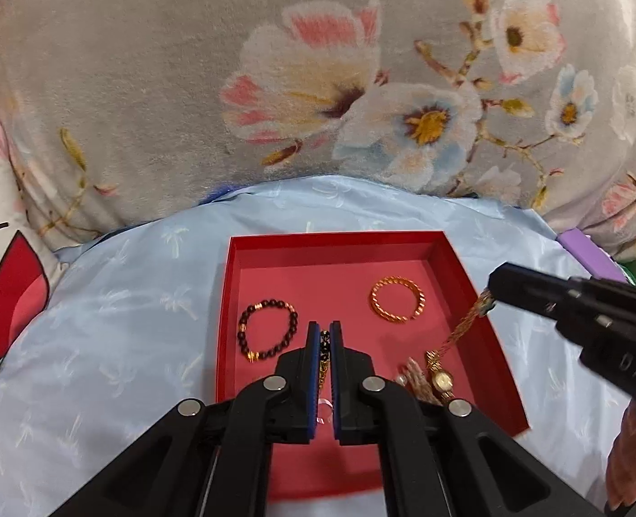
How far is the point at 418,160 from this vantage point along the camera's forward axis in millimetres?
373

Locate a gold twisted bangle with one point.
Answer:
(398, 299)

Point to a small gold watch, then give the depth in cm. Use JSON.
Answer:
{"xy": [440, 380], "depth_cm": 21.9}

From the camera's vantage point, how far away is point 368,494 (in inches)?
6.21

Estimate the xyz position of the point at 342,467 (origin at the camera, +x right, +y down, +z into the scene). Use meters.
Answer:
(0.019, 0.169, 0.177)

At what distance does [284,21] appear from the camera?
0.20m

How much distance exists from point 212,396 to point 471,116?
46.0 centimetres

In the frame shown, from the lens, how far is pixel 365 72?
0.26 metres

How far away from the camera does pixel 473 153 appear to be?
371 mm

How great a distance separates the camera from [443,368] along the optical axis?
0.781ft

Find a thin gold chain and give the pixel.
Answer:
(460, 329)

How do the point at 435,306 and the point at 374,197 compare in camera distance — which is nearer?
the point at 435,306

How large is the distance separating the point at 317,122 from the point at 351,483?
37.1 centimetres

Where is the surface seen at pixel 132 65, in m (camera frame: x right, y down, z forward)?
(-0.201, -0.206, 0.193)

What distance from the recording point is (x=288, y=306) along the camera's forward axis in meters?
0.28

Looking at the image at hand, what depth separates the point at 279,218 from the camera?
0.34 meters

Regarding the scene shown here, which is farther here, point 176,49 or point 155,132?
point 155,132

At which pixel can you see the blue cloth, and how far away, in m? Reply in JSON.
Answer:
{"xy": [121, 325], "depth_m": 0.245}

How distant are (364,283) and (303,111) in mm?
211

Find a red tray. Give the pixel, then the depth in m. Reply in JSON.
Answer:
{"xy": [338, 246], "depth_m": 0.305}

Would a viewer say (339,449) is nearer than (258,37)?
Yes

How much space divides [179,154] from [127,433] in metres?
0.32

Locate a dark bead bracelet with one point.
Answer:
(269, 332)
